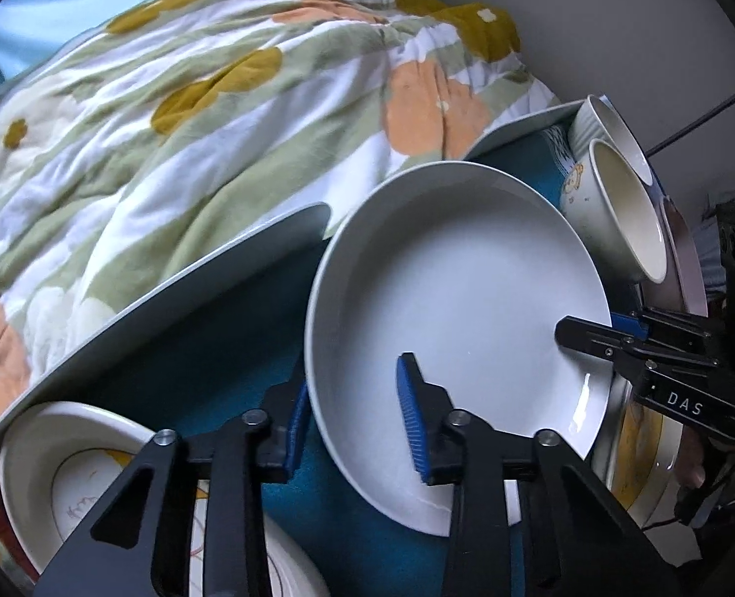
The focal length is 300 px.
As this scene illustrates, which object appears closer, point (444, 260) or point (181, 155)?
point (444, 260)

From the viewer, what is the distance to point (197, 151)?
318mm

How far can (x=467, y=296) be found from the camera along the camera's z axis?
0.490 ft

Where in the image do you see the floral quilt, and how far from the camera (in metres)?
(185, 155), 0.312 metres

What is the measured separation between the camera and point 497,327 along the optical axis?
15.3 centimetres

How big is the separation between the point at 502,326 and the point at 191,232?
1.161 feet

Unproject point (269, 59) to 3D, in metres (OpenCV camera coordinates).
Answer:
(-0.154, -0.382, 0.356)

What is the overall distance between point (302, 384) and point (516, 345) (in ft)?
0.395

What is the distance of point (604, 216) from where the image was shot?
154 millimetres

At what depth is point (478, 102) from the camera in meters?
0.541

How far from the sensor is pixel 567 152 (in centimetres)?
25.3

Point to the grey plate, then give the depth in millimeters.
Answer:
[461, 328], 145 millimeters

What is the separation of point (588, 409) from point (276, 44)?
0.673 meters

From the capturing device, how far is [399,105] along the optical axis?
479mm

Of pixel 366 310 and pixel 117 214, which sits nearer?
pixel 366 310

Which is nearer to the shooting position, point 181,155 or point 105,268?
point 105,268

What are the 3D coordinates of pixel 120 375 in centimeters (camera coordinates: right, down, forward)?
(-11.9, 3.9, 10.7)

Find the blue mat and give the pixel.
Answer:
[239, 328]

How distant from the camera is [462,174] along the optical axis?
0.442 feet

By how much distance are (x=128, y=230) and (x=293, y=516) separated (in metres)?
0.364
